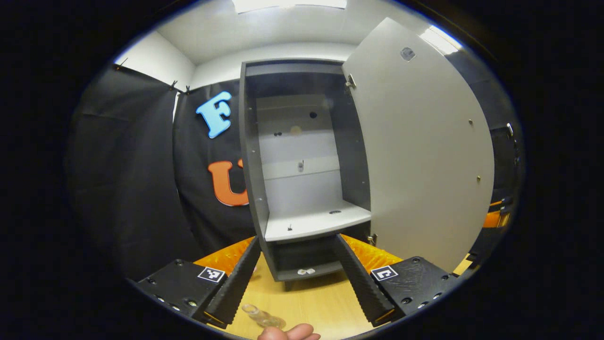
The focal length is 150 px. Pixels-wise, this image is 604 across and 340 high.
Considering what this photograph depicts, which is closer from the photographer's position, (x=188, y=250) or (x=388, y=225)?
(x=388, y=225)

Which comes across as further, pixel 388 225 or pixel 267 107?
pixel 267 107

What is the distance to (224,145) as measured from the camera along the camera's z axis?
31.16 inches

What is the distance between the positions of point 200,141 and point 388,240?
1058mm

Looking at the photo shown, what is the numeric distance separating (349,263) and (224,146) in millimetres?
885

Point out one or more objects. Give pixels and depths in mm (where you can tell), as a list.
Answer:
- clear glass bottle (260, 315)
- grey cabinet (252, 189): 335 mm
- wooden table (321, 302)

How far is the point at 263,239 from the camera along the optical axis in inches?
12.54

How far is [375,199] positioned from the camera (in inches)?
15.01

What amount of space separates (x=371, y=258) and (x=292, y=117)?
1.913 ft

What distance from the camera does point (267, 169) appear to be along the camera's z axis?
55.5cm

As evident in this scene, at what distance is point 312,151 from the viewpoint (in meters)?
0.584

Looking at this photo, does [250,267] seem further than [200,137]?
No

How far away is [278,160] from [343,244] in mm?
475

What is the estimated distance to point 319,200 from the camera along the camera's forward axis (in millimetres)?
594

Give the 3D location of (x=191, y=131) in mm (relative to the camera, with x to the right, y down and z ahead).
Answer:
(-704, -294, 755)

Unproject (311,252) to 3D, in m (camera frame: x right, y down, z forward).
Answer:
(0.036, 0.310, 0.447)

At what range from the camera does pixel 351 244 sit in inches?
4.70

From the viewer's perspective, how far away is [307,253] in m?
0.439
